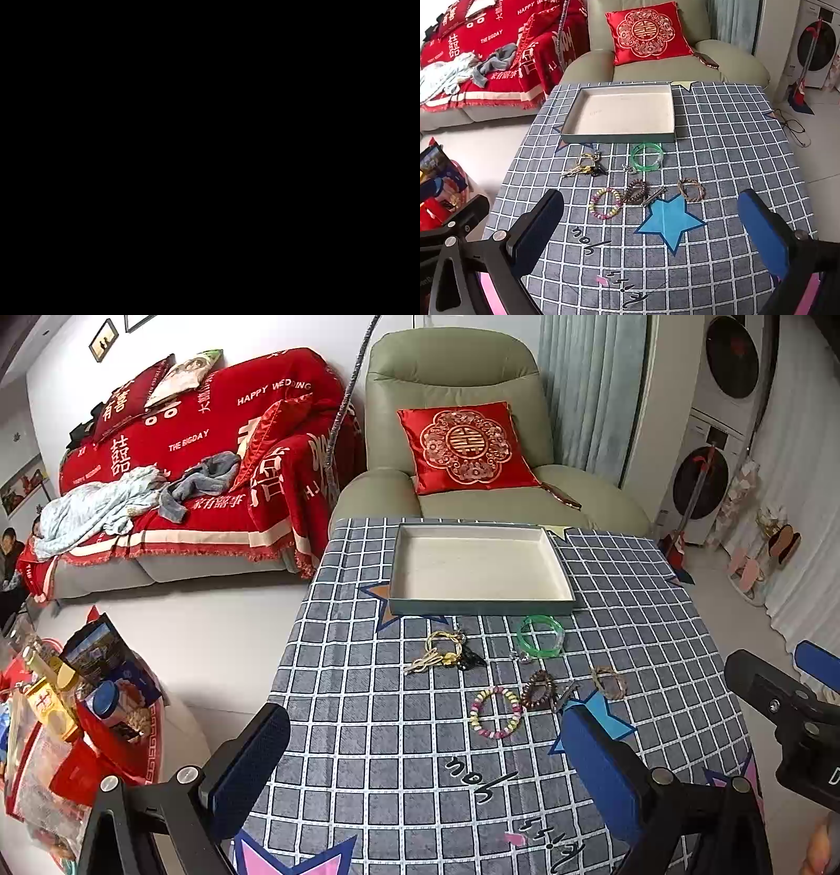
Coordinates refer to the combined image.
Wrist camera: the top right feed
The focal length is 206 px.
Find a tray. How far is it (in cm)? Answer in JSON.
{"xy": [622, 135], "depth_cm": 48.5}
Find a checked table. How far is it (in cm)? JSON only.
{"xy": [722, 139], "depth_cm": 49.8}
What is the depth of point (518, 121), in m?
1.41
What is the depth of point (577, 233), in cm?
35.2
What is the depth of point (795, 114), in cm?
132.7
